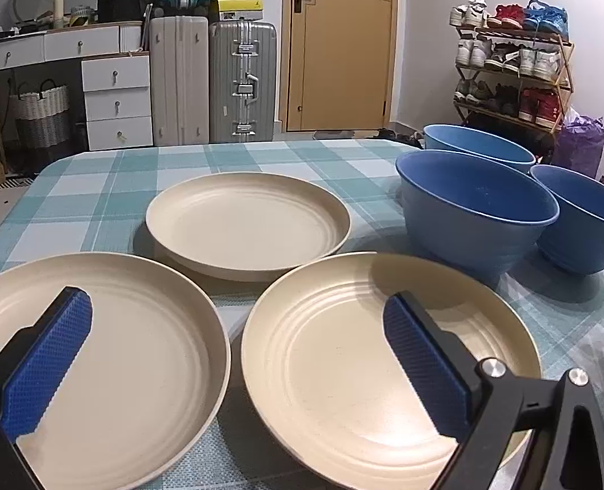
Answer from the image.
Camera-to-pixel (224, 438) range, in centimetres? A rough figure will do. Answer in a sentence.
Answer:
The depth at pixel (224, 438) is 16cm.
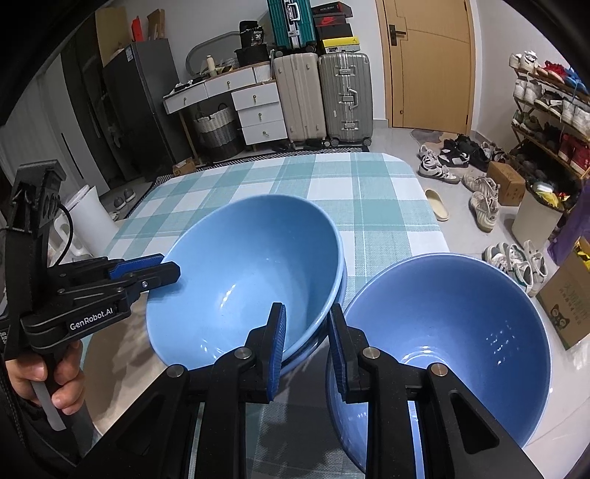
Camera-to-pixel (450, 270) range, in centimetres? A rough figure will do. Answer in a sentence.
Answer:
The depth at pixel (450, 270) is 15cm.
